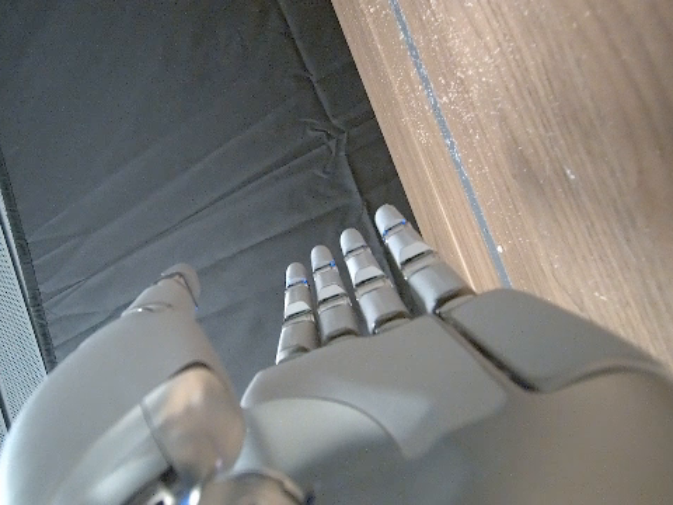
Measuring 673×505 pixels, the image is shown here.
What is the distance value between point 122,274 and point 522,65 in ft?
2.334

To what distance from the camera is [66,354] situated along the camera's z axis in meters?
0.608

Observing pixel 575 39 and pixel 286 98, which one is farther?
pixel 286 98

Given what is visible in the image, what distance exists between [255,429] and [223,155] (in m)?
0.614

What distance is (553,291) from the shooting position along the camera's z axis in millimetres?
233

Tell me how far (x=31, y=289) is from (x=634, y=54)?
972mm

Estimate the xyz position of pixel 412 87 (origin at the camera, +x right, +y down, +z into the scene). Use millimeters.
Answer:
(73, -154, 339)

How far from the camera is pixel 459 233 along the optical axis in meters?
0.370

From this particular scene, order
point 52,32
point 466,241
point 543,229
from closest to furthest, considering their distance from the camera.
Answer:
point 543,229 < point 466,241 < point 52,32

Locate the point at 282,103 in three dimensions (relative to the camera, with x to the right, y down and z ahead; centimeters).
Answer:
(-10.7, -26.0, 58.8)

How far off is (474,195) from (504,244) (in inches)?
1.81

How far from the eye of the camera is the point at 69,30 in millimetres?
648

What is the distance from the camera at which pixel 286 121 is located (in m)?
0.586

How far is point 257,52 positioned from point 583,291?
62.2 centimetres

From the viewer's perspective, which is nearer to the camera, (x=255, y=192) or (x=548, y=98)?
(x=548, y=98)

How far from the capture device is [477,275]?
0.368m

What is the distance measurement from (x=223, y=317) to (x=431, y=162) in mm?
442

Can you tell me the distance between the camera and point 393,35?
1.108 ft

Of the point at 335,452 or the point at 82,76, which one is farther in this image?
the point at 82,76

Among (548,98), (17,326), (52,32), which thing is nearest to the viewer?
(548,98)

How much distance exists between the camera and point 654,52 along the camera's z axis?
0.120 m

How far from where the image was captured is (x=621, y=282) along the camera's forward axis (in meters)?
0.172

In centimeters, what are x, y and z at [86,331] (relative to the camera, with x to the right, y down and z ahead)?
(-55.6, 16.2, 60.7)
